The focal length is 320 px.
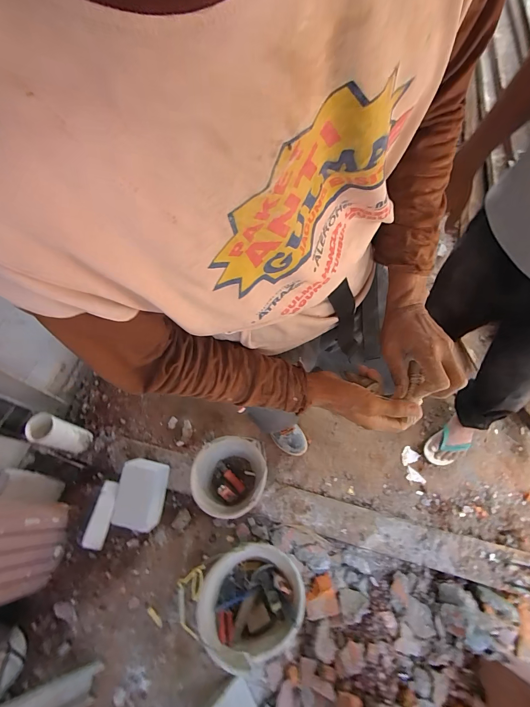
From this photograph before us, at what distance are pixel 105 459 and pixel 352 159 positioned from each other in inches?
51.29

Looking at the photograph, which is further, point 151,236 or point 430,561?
point 430,561

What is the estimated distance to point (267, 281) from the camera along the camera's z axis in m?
0.300

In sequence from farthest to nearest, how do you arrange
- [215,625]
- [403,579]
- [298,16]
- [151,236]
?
[403,579] → [215,625] → [151,236] → [298,16]

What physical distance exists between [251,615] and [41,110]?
47.88 inches

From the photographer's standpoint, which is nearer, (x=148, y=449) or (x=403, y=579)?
(x=403, y=579)

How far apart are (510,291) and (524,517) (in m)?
0.896

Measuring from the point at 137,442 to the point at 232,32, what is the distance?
1.331 metres

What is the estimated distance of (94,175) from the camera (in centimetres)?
16.0

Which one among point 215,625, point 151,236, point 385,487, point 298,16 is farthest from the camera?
point 385,487

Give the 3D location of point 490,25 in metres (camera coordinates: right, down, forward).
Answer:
(0.188, -0.273, 0.268)

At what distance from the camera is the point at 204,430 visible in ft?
4.272

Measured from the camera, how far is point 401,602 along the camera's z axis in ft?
3.298

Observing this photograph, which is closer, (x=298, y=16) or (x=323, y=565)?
(x=298, y=16)

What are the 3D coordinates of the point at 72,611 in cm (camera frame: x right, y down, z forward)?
(-59.8, 80.3, 100.2)

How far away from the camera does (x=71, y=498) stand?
1.221 meters

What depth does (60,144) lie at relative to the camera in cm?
14.5

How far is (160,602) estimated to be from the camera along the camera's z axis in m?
1.043

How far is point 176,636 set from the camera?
97.2 cm

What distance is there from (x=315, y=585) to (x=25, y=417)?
1.246m

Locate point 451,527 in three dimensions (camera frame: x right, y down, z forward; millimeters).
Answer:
(644, 599, 1112)

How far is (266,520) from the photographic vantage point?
1.131 metres

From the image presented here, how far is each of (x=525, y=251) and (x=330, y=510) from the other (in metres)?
0.946
